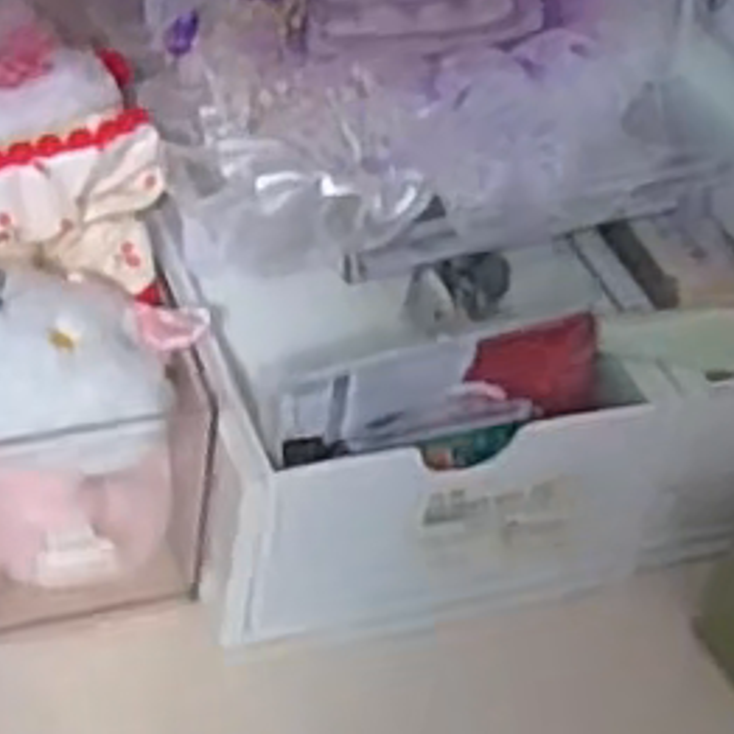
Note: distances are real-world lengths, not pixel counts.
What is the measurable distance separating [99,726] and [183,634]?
31 mm

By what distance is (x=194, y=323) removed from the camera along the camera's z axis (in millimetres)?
385

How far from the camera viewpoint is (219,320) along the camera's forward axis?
1.363 feet

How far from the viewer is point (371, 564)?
0.41 metres

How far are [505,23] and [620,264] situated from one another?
0.07 metres

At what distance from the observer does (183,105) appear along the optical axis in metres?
0.41

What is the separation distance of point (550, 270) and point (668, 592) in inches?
3.59

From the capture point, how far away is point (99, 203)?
1.321ft

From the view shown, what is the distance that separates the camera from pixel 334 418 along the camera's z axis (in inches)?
14.88

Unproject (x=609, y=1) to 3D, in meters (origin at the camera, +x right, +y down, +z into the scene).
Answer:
(0.063, -0.096, 0.416)

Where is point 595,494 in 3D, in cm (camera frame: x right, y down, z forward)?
(5.8, 3.2, 41.7)

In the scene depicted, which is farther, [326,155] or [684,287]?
[684,287]

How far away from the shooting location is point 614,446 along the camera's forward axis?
0.41 meters

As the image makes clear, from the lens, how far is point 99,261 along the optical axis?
1.311ft

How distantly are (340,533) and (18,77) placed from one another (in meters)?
0.14

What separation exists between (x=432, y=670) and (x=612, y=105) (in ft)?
0.49

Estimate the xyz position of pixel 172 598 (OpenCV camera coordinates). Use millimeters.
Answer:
(-51, 60, 415)

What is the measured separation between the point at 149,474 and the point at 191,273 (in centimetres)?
5.4

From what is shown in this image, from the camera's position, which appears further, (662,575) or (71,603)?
(662,575)

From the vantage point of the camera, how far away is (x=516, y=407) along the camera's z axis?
40.0cm

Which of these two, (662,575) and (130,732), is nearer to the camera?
(130,732)
